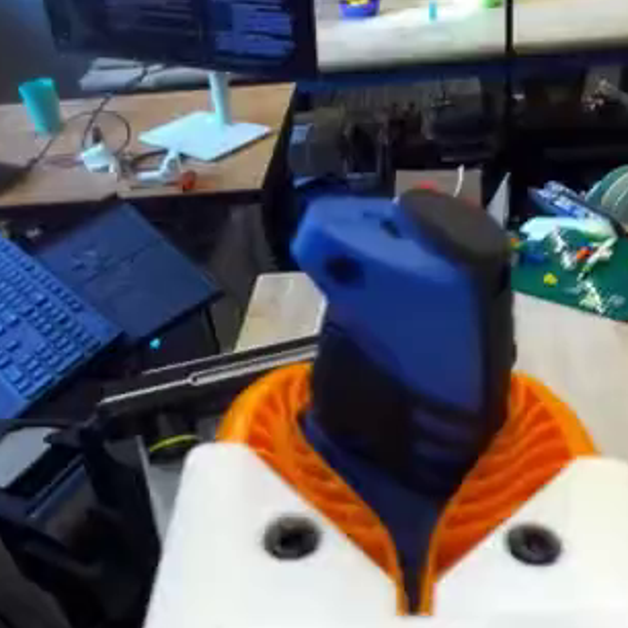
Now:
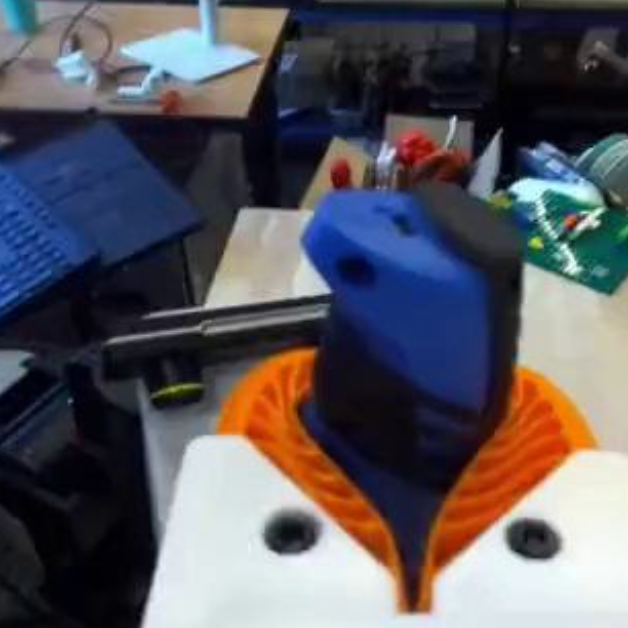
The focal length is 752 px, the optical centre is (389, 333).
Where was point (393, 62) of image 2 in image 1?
[403, 122]
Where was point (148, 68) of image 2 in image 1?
[165, 152]
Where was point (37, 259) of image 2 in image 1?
[67, 342]
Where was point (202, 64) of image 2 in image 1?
[216, 143]
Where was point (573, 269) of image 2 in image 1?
[589, 301]
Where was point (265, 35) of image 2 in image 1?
[275, 110]
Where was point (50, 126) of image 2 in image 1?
[75, 216]
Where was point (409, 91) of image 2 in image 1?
[420, 147]
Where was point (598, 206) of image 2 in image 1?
[608, 237]
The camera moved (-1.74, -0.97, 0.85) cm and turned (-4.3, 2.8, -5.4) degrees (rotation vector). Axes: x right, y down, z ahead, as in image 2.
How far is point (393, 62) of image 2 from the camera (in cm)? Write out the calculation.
Match in image 1: (403, 122)
Lens distortion: small
Corrected for the turn = (403, 122) rotated by (4.3, -2.8, 5.4) degrees = (389, 60)
Shift in x = 389 - 393 = -4 px, too small to triangulate
Depth: about 285.0 cm
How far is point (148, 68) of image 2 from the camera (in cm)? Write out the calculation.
Match in image 1: (165, 152)
Lens distortion: small
Corrected for the turn = (165, 152) rotated by (4.3, -2.8, 5.4) degrees = (140, 65)
Shift in x = 140 - 148 = -8 px, too small to triangulate
Depth: about 151.9 cm
